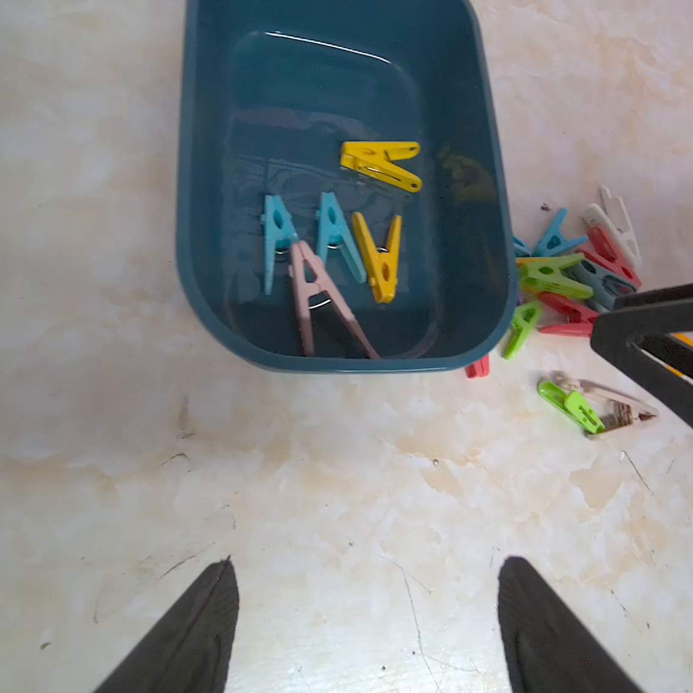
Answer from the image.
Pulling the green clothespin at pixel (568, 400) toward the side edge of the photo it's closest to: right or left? right
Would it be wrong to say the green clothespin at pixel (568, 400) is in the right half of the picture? no
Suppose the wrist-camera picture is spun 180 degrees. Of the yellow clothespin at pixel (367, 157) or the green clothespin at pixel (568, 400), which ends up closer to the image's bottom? the yellow clothespin
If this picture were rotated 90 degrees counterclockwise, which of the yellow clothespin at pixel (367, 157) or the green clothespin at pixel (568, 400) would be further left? the yellow clothespin
